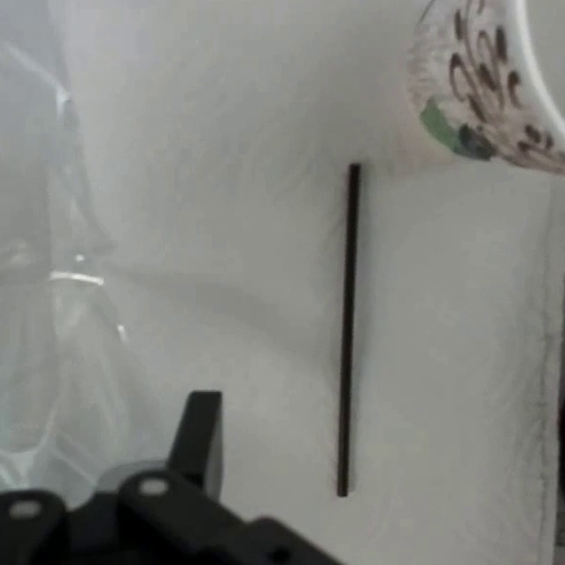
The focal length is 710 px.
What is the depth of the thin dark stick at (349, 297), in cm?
26.3
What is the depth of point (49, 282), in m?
0.24
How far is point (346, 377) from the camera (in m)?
0.26
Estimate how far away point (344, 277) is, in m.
0.26
